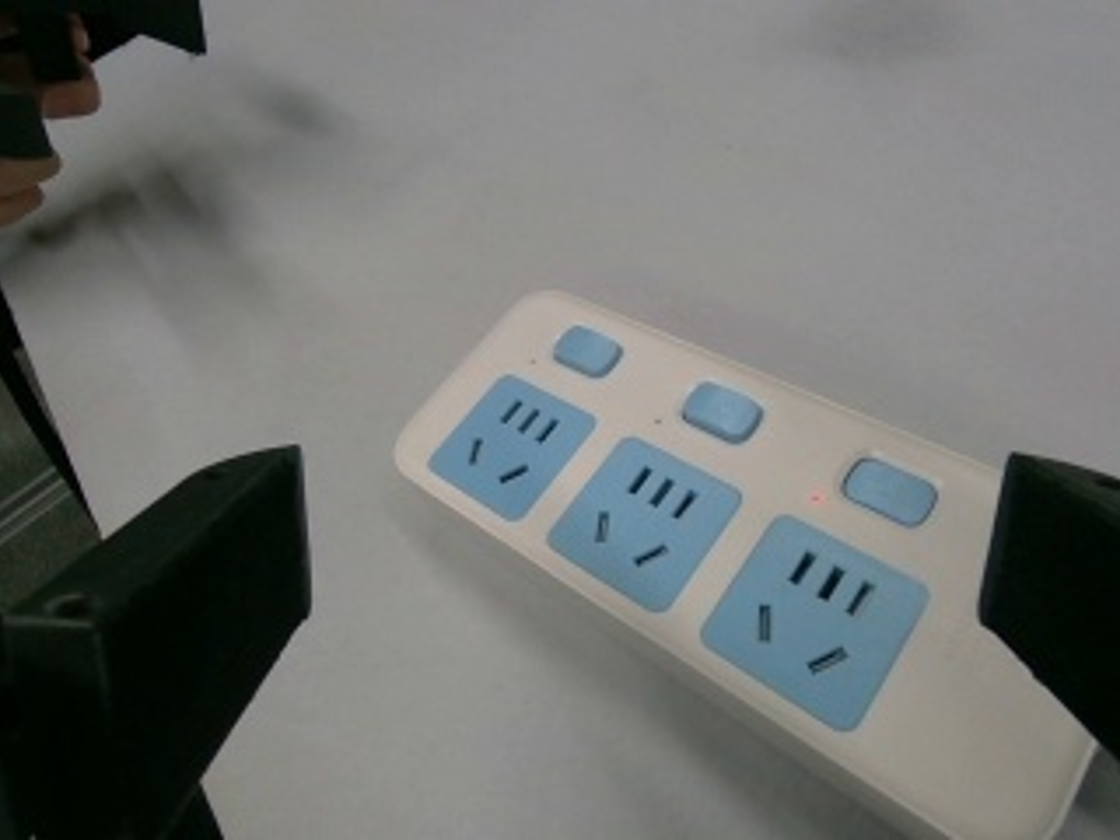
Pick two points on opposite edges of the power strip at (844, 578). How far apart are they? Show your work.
Real size ≈ 16.2 cm
Edges: (496, 331), (1090, 752)
Apparent size = √((1090 - 496)² + (752 - 331)²) = 728 px
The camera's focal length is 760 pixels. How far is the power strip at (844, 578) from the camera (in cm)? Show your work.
Distance from the camera = focal length · real size / apparent size = 760 · 16.2 / 728 = 16.9 cm
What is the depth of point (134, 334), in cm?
32.0
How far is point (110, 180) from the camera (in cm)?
40.5
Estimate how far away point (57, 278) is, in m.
0.36
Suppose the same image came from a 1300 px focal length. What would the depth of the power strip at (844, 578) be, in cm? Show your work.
Distance from the camera = focal length · real size / apparent size = 1300 · 16.2 / 728 = 28.9 cm
